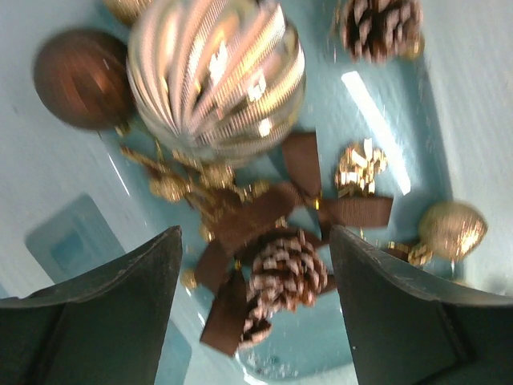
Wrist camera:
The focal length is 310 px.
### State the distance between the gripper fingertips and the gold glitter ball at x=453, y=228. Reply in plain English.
The gold glitter ball at x=453, y=228 is 124 millimeters away.

